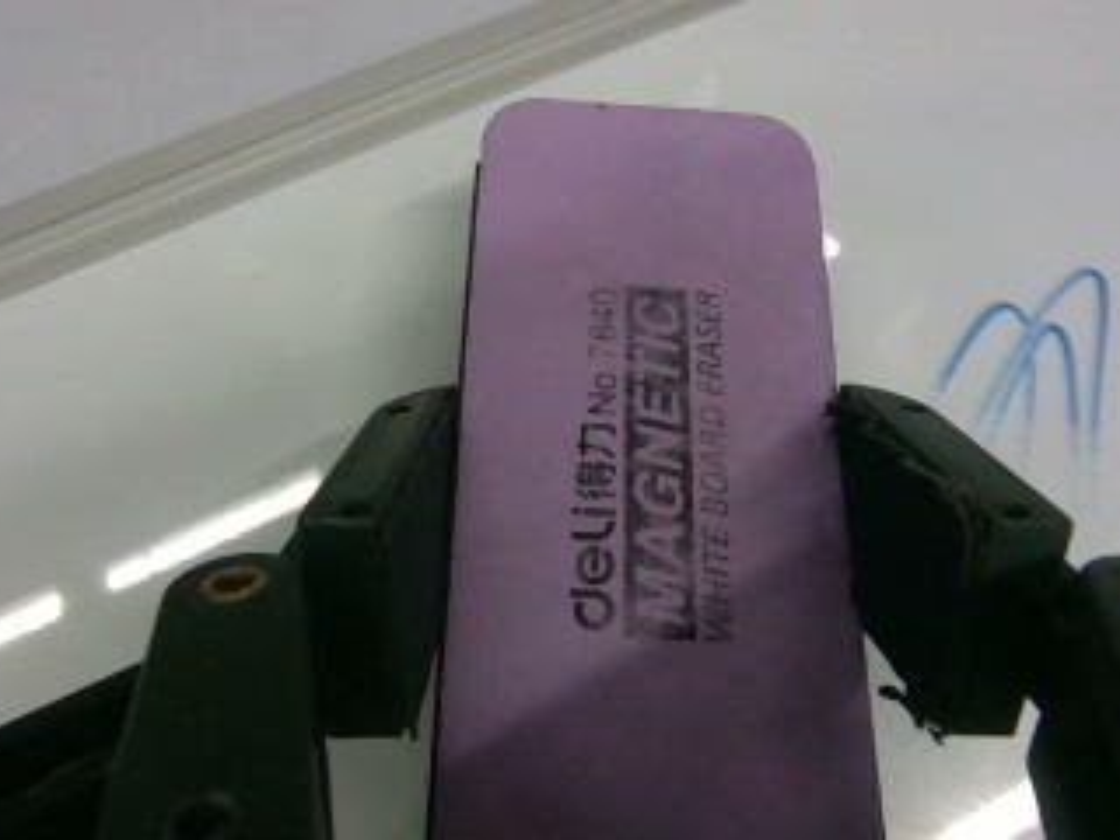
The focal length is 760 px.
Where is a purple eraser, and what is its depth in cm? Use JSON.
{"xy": [652, 680], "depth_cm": 8.0}
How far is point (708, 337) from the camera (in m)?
0.094
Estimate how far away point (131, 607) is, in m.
0.118
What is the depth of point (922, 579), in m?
0.073
